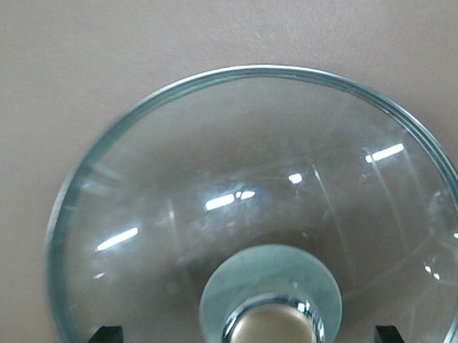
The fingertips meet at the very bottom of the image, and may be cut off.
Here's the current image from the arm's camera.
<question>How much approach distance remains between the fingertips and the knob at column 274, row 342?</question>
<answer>Looks like 1.3 centimetres.</answer>
